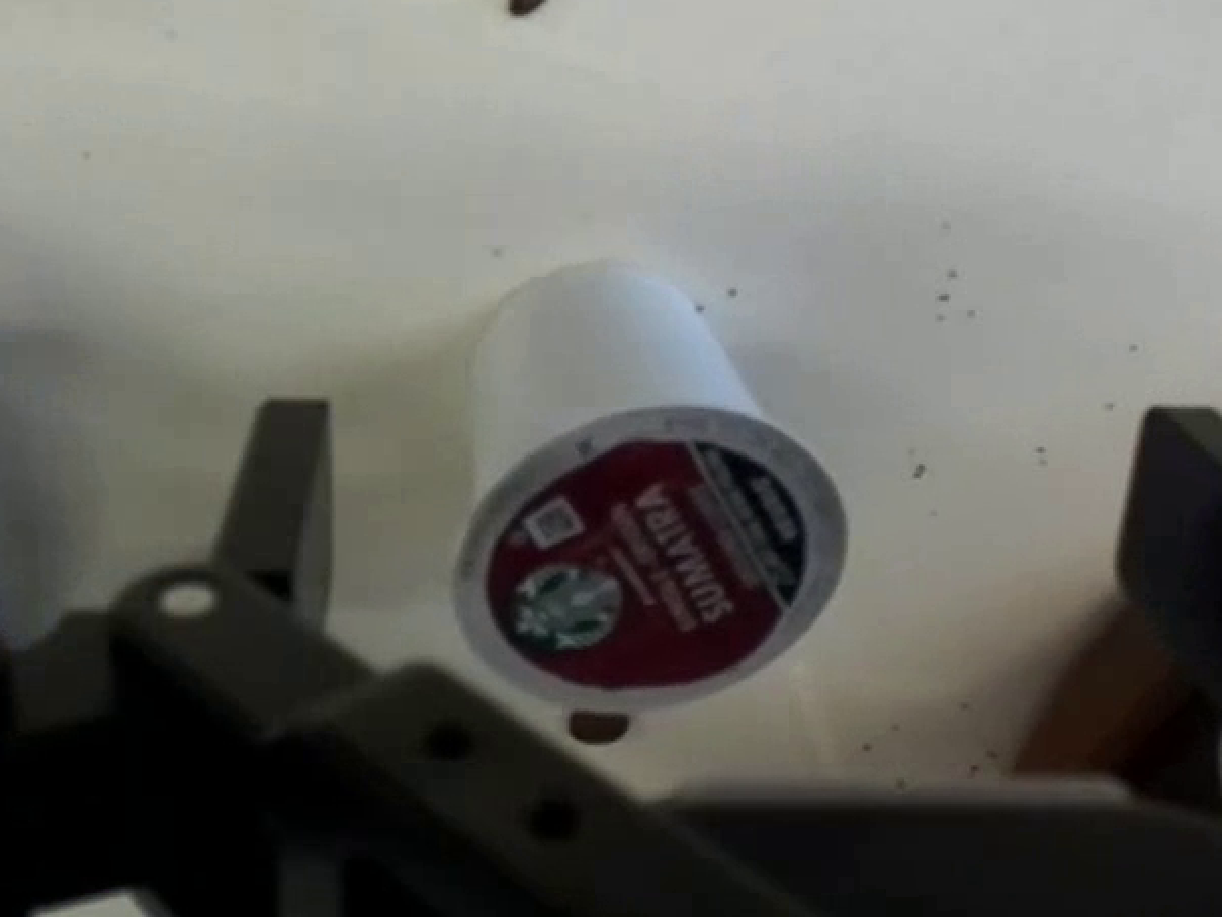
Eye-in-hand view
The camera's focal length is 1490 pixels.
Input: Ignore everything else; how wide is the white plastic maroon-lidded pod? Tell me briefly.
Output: The white plastic maroon-lidded pod: about 4.5 cm.
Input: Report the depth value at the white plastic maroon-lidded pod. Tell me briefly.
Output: I'd say 18.3 cm.
